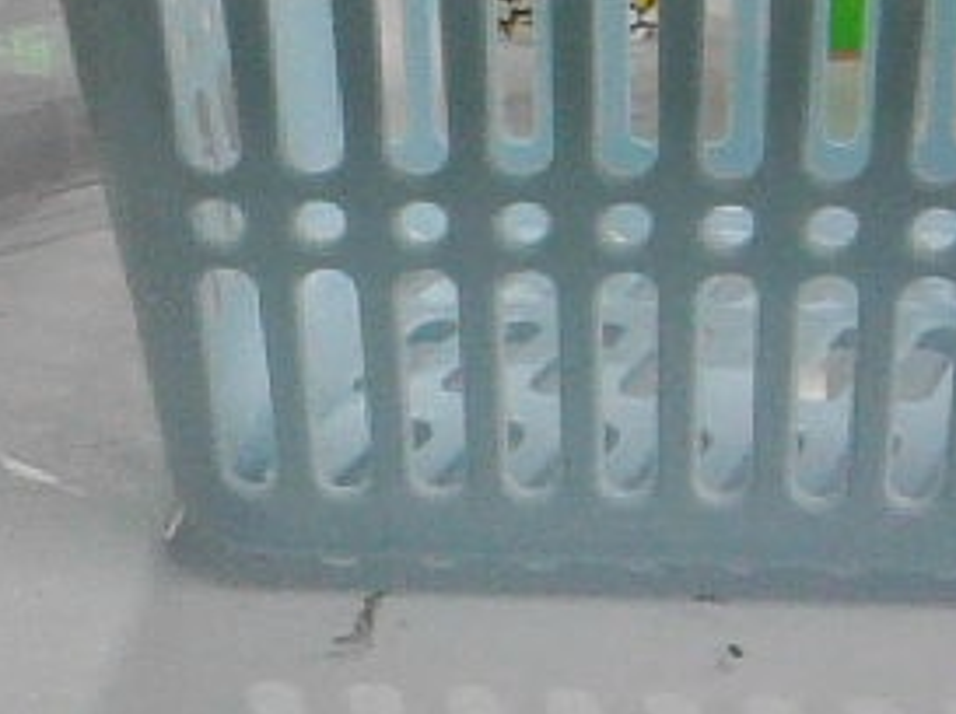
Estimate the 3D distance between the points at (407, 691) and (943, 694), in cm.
10.5
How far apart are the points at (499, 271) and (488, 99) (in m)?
0.036
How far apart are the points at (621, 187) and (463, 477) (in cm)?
7.5
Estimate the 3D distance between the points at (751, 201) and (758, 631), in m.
0.098
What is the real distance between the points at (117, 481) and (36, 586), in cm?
3.8
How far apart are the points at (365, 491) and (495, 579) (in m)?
0.038
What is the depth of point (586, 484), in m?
0.346
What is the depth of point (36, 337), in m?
0.460
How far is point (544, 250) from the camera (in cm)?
32.2
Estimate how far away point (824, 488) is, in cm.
34.4
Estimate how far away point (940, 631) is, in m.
0.352
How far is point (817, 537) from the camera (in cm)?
34.8
